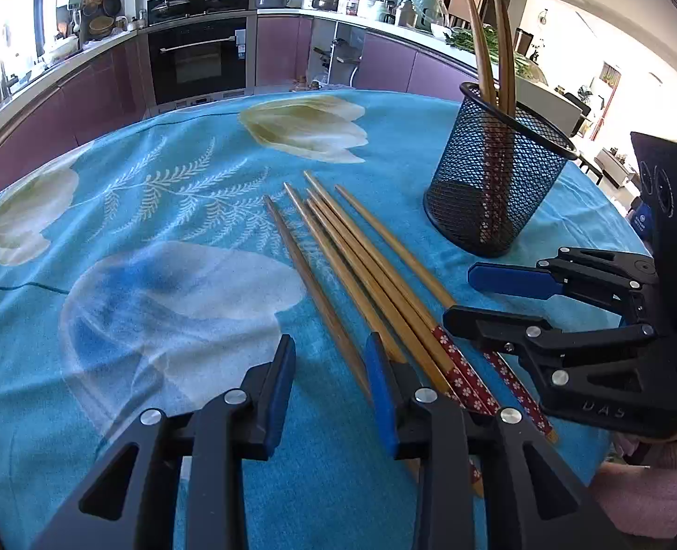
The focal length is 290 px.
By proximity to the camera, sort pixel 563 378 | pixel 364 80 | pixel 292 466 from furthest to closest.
1. pixel 364 80
2. pixel 292 466
3. pixel 563 378

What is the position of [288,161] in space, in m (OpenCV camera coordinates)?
(-0.039, -0.090, 0.213)

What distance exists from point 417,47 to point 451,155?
3.179ft

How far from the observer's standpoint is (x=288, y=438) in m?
0.104

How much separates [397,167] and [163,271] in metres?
0.195

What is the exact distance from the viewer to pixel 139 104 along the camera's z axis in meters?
1.450

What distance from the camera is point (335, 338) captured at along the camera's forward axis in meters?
0.135

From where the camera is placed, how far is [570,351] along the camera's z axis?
8.2 centimetres

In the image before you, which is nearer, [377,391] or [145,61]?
[377,391]

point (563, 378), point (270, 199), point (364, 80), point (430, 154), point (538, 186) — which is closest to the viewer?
point (563, 378)

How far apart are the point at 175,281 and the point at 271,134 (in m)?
0.162

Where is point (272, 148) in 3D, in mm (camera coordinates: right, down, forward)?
(-55, -107, 222)

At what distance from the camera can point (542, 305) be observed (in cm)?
16.6

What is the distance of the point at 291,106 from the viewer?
0.249 metres

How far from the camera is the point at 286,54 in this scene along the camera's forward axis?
175.0cm

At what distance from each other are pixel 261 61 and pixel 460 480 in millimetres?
2468

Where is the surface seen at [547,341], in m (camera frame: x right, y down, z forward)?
(0.085, 0.027, 0.092)

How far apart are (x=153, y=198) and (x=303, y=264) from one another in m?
0.120

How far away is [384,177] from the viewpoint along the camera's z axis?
0.220 metres

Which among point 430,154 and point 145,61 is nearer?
point 430,154

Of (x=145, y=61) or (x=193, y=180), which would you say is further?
(x=145, y=61)

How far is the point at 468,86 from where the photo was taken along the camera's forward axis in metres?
0.144
